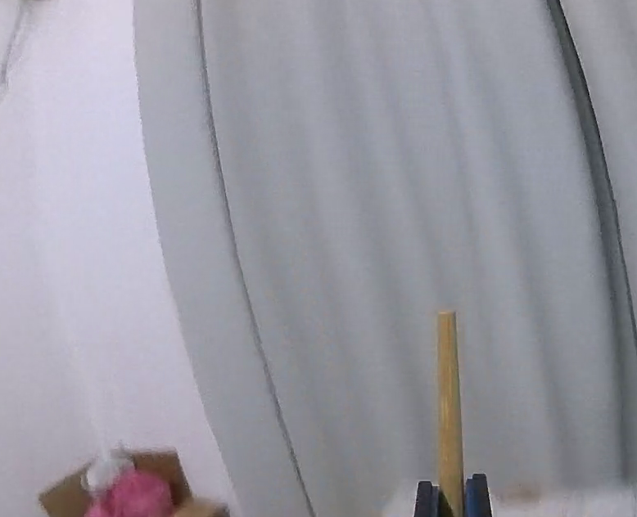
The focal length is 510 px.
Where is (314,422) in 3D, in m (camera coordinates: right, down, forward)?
(-0.019, 0.470, 1.412)

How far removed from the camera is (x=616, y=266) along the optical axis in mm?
938

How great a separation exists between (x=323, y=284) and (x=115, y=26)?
1009 mm

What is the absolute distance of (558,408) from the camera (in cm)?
102.8

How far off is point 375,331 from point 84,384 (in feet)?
3.230

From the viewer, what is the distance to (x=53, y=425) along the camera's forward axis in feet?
4.754

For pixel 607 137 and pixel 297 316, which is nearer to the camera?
pixel 607 137

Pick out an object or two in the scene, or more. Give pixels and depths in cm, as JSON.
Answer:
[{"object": "upright chopstick", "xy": [448, 406], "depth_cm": 13.7}]

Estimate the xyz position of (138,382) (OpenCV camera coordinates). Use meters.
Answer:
(-0.532, 0.324, 1.367)

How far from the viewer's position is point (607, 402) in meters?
0.970

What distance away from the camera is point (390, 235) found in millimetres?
1239

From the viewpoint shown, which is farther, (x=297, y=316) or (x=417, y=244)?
(x=297, y=316)

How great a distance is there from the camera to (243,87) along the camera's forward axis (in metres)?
1.410

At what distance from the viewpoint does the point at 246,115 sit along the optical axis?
1.411 metres

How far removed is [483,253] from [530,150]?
10.24 inches

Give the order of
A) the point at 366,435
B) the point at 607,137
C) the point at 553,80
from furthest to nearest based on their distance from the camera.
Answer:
the point at 366,435, the point at 553,80, the point at 607,137

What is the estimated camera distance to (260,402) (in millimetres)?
1407

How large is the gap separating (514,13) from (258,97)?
714 millimetres
